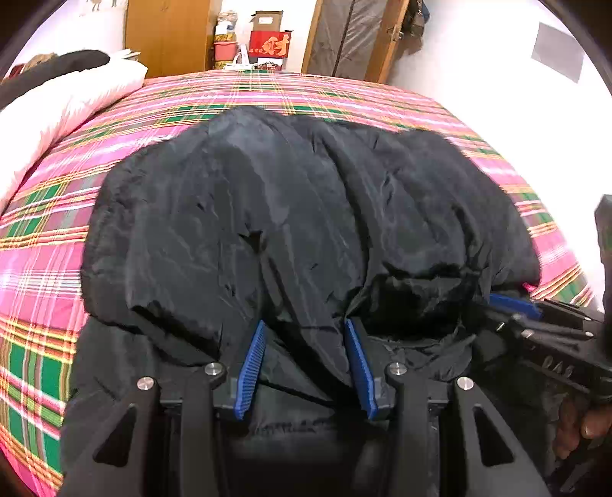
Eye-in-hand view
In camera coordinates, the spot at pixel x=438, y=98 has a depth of 134 cm.
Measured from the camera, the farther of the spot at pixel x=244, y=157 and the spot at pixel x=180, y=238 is the spot at pixel x=244, y=157.
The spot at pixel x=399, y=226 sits 13 cm from the camera.
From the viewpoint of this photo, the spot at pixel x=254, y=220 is 13 cm away.
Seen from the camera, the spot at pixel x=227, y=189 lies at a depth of 14 cm.
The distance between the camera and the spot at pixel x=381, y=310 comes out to 13 cm.
